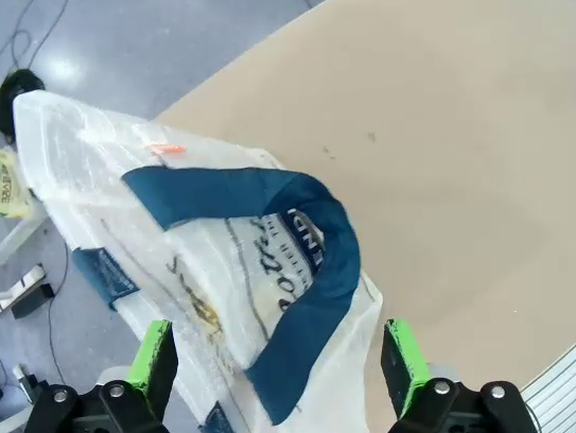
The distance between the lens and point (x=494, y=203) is 428 millimeters.
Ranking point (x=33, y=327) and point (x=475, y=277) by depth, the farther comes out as point (x=33, y=327).
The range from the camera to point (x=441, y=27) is 438 millimeters.
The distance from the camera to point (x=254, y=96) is 474 millimeters.
